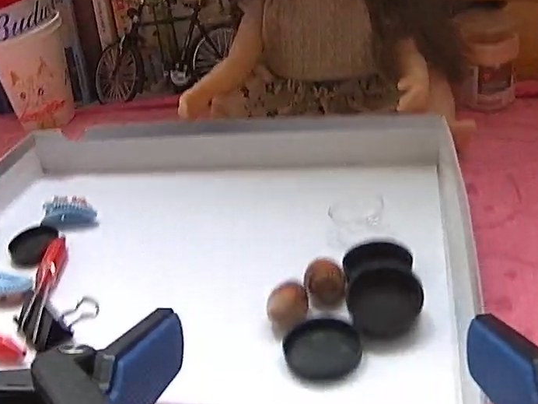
Operator: Hey, how wide's the black round lid near column 322, row 349? Use mm.
Robot: 33 mm
Operator: Length of the straight line joining the white shallow box near column 210, row 212 and the black round lid near column 322, row 349? Use mm.
Robot: 137 mm
Operator: What's the depth of the black round lid near column 322, row 349 in this frame? Use mm.
Robot: 235 mm
